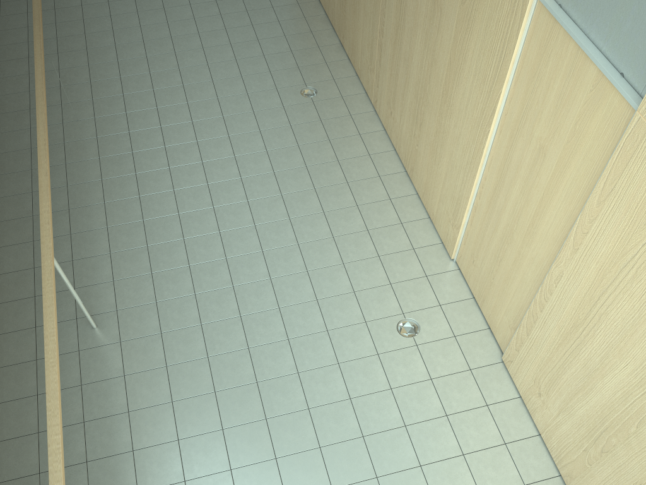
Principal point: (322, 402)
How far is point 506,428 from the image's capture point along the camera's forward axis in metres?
3.91

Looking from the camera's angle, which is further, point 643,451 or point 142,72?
point 142,72

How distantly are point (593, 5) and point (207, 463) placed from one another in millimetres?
3368

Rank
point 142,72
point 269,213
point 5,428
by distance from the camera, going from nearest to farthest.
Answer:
point 5,428
point 269,213
point 142,72

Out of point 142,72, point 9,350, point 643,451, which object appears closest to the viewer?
point 643,451

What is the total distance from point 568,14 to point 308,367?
2.61m

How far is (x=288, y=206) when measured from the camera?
16.3 feet

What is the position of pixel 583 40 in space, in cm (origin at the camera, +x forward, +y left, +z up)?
(264, -129, 179)

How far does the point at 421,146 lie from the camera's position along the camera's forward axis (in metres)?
4.70

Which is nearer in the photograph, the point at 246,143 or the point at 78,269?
the point at 78,269

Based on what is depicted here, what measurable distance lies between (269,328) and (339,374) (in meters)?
0.71

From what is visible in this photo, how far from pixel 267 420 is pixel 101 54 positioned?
509 cm

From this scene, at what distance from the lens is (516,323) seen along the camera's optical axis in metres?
3.88

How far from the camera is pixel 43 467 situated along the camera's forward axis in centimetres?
376

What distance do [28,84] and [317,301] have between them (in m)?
4.34

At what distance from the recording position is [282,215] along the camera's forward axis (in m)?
4.91

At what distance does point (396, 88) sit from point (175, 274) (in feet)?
8.77

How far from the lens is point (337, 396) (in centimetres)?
403

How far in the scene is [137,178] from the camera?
5.14m

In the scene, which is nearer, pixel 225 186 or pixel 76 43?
pixel 225 186

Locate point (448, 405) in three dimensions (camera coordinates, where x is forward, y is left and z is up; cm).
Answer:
(400, -94, -1)

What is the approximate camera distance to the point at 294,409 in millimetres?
3974

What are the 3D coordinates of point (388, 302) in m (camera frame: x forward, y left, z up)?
(4.45, -0.55, 0.83)
